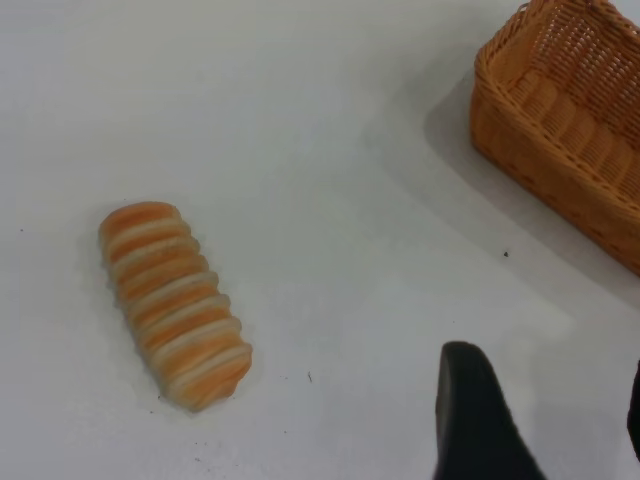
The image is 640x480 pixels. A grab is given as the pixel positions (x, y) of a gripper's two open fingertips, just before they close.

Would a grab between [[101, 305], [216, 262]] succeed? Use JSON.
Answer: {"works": true}

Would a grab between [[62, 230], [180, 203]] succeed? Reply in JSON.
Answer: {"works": false, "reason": "slips"}

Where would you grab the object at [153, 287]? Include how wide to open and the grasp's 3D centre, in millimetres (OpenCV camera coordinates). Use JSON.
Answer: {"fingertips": [[111, 331], [230, 285]], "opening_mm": 84, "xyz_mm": [-104, 41, 417]}

